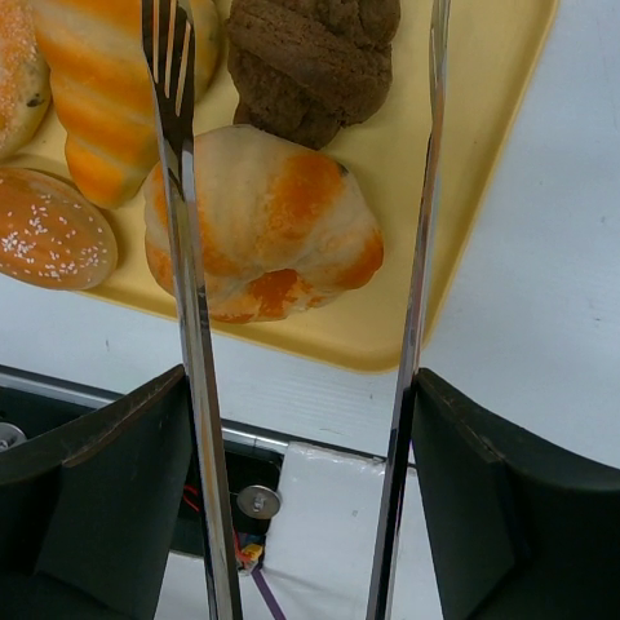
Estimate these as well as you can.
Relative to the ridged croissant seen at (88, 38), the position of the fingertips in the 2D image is lower.
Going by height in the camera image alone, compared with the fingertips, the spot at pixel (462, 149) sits higher.
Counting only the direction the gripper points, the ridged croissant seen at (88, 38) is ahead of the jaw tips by 0.126 metres.
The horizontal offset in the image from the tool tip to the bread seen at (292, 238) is 0.007 metres left.
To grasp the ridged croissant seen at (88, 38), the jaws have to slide left.
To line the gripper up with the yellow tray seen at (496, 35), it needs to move 0.081 metres right.
